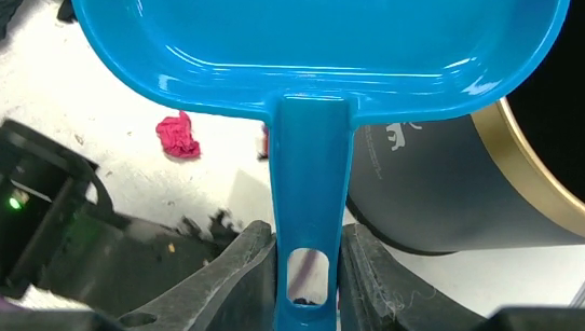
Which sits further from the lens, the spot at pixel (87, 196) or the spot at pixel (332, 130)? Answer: The farther one is the spot at pixel (87, 196).
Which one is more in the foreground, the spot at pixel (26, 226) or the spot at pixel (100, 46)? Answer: The spot at pixel (100, 46), by the look of it.
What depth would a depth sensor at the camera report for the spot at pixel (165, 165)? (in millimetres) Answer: Depth: 461 millimetres.
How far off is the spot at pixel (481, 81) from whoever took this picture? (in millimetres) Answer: Approximately 120 millimetres.
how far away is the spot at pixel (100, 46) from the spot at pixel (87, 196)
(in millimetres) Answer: 191 millimetres or so.
